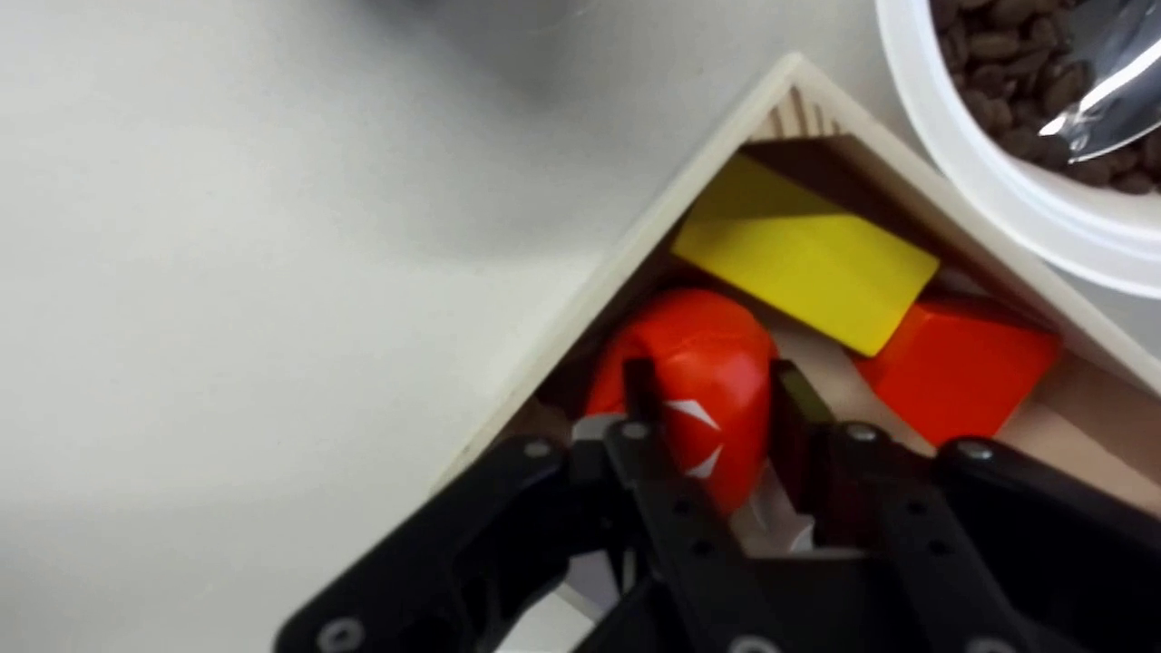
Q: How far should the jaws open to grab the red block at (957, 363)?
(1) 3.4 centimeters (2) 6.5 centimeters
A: (1)
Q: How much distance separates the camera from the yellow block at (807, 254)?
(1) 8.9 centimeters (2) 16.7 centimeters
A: (2)
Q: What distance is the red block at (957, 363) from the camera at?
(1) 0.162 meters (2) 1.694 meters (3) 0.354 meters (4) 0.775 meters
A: (1)
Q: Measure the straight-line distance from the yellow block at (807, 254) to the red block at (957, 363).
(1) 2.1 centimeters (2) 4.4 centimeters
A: (2)
